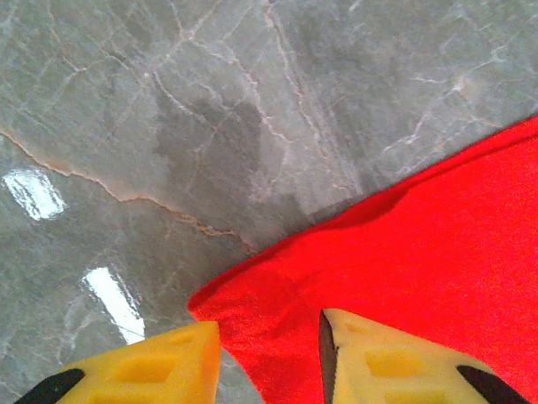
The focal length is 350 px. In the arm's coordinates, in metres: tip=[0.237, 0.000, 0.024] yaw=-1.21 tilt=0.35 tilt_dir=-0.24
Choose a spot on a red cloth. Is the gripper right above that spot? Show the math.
Red cloth: at (441, 258)
Spot straight below the gripper: (260, 307)
Gap right in the picture ≈ 0.061 m
Gap up in the picture ≈ 0.010 m
Picture right, in the arm's axes = (cos(yaw), sin(yaw)) = (cos(-1.21), sin(-1.21)) = (0.353, -0.936)
Picture up, in the arm's axes = (-sin(yaw), cos(yaw)) = (0.936, 0.353)
Move = gap right * picture right + gap up * picture up = 0.061 * (0.353, -0.936) + 0.010 * (0.936, 0.353) = (0.031, -0.054) m
Goal = tip + move = (0.237, 0.000) + (0.031, -0.054) = (0.268, -0.054) m
Distance to move = sqrt(0.031^2 + (-0.054)^2) = 0.062 m
Lined up (within 0.02 m)? 0.062 >= 0.02, so no
